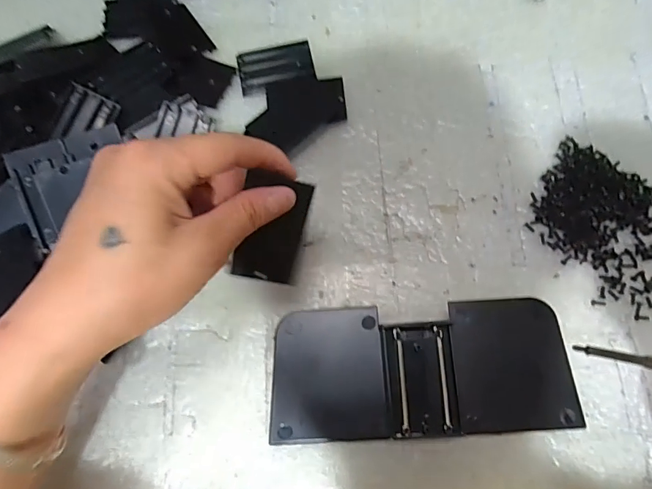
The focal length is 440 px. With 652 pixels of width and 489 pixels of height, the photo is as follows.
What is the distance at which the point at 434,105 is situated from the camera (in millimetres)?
311

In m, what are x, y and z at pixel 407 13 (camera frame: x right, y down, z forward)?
(0.061, -0.175, 0.334)

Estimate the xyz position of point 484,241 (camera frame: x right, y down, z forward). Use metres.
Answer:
(0.102, -0.002, 0.284)

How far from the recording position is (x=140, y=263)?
170 millimetres

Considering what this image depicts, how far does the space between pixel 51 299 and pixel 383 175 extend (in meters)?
0.206

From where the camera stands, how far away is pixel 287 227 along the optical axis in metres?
0.237

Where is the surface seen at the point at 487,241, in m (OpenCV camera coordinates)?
(0.104, -0.002, 0.284)

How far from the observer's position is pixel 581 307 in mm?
269

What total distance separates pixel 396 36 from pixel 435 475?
296mm

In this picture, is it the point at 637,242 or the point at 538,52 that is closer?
the point at 637,242

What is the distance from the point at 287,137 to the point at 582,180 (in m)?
0.196

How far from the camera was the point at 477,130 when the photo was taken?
30.6 centimetres

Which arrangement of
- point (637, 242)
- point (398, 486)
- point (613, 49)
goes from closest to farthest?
point (398, 486) → point (637, 242) → point (613, 49)

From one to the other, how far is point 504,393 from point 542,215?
11.7cm

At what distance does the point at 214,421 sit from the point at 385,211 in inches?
6.56

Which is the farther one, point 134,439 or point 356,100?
point 356,100

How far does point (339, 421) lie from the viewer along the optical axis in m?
0.239

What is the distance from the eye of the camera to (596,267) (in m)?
0.274

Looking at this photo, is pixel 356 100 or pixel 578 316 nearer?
pixel 578 316

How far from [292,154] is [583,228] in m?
0.195

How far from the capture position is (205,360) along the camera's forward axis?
0.887 feet

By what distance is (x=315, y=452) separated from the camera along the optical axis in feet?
0.833

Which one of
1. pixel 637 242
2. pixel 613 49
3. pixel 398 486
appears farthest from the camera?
pixel 613 49
